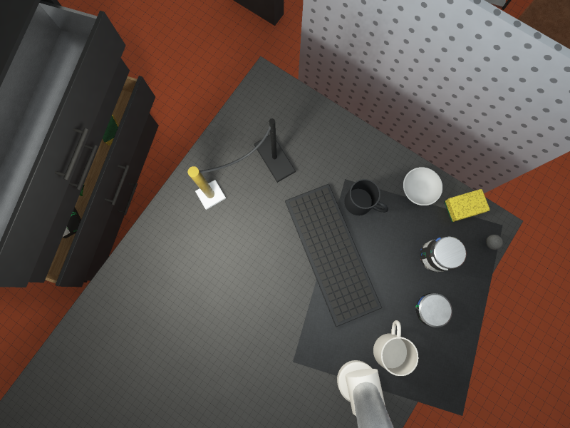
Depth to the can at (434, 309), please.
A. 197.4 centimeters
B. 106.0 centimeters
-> B
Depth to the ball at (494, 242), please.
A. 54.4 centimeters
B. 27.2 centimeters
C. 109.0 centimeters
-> C
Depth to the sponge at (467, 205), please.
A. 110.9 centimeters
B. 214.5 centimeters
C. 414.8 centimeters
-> A
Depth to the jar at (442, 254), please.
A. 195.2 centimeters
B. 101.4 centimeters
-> B
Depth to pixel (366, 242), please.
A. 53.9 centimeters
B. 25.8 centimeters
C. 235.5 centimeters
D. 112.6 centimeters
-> D
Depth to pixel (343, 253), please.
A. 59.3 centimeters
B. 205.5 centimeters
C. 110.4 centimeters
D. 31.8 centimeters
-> C
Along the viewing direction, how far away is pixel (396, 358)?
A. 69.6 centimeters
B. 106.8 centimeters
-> B
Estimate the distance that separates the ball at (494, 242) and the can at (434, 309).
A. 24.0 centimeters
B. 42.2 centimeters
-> A
